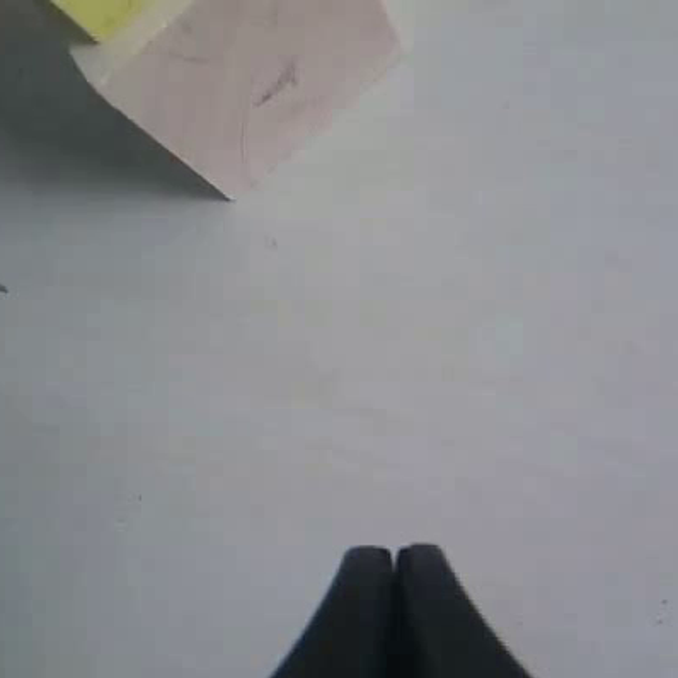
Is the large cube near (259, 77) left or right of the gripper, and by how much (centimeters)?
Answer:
left: 3.7
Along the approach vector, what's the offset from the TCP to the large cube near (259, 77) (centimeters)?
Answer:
16.8
